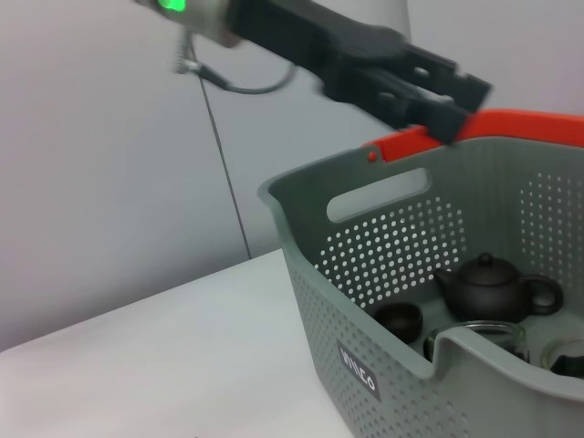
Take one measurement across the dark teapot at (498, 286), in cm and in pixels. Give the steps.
True size: about 5.9 cm
Edges: (497, 320), (499, 259)
Size in the image = sqrt((499 - 497)^2 + (320 - 259)^2) = 61 px
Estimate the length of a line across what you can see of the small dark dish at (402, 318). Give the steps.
True size: about 4.3 cm
Edges: (386, 305), (420, 332)
Size in the image = sqrt((420 - 386)^2 + (332 - 305)^2) = 43 px
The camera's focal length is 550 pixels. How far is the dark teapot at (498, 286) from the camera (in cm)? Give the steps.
Distance = focal length * true size / size in the image = 550 * 5.9 / 61 = 53.2 cm
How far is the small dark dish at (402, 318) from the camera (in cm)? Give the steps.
Distance = focal length * true size / size in the image = 550 * 4.3 / 43 = 55.0 cm
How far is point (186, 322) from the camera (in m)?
0.673
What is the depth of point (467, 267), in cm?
54.0
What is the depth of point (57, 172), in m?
0.702
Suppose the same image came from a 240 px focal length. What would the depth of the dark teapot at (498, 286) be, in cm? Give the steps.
Distance = focal length * true size / size in the image = 240 * 5.9 / 61 = 23.2 cm
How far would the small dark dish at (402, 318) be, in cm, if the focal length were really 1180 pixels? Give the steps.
Distance = focal length * true size / size in the image = 1180 * 4.3 / 43 = 118.0 cm
